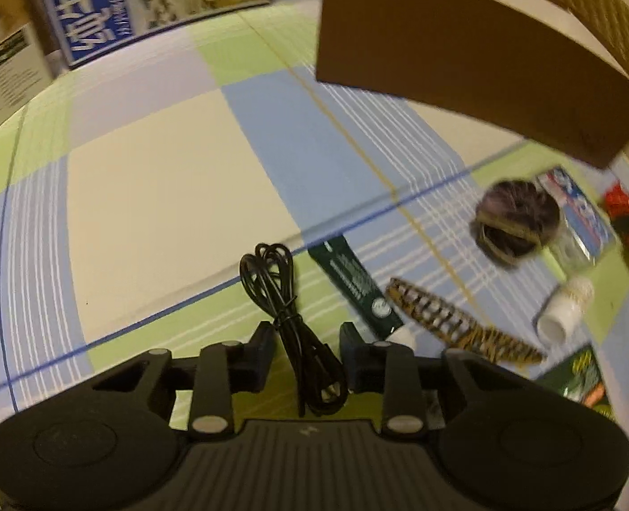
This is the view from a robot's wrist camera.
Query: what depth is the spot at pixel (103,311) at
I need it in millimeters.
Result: I'd estimate 169 mm.
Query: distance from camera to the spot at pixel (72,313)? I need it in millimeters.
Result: Maybe 165 mm.
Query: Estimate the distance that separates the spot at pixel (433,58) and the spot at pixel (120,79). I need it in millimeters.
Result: ~307 mm
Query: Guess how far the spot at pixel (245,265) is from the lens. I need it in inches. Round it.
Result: It's roughly 7 in from the lens.
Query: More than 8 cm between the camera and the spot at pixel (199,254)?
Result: Yes.
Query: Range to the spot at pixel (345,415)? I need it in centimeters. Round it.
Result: Looks like 15 cm.
